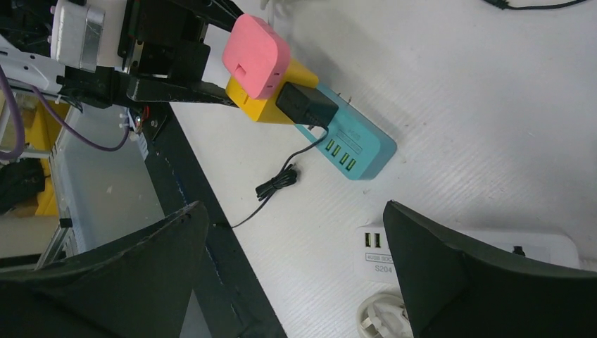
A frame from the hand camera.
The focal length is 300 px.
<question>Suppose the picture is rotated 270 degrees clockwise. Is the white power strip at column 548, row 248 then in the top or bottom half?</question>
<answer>Top</answer>
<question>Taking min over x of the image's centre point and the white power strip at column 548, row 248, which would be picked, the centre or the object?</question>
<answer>The centre</answer>
